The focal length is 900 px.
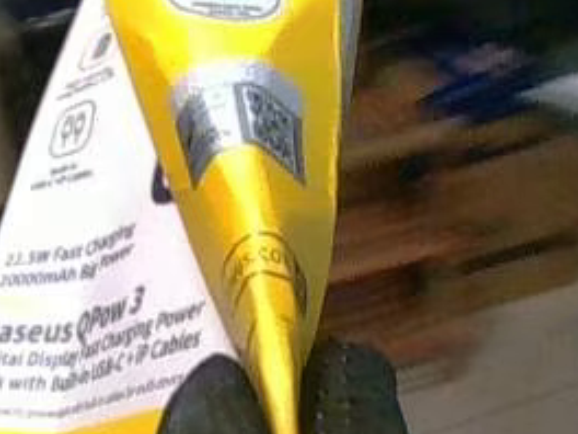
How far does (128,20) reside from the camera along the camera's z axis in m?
0.12

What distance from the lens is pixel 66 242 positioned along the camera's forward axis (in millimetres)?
151

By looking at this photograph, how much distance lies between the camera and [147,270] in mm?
133

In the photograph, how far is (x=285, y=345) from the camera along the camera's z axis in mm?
86

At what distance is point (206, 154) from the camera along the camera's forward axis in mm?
105

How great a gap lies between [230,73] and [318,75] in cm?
1.2

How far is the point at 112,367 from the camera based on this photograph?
0.13 meters

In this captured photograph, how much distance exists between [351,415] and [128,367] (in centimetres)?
5.7

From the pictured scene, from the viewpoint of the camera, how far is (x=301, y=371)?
87 mm

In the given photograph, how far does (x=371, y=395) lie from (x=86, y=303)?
0.234 feet

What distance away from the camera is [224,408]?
76 millimetres

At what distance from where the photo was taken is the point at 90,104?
0.531 ft

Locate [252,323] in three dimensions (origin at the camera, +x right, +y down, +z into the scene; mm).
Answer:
(-4, 11, 89)

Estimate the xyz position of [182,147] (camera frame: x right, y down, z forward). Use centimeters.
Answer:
(-1.3, -0.8, 11.0)

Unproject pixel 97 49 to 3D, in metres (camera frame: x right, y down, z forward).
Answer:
(-0.035, -0.031, 0.167)
